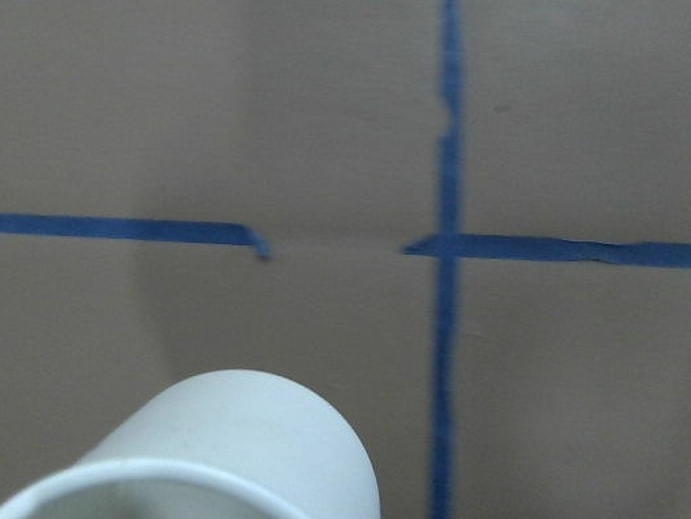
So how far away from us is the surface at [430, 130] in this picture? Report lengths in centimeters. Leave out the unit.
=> 27
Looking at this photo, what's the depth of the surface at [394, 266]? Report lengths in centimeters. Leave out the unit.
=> 27
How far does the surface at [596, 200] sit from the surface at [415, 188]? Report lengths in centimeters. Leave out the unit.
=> 7
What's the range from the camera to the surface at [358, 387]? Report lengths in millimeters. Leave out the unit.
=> 275
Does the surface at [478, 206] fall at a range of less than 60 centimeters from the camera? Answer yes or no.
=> yes
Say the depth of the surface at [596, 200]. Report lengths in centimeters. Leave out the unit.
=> 26
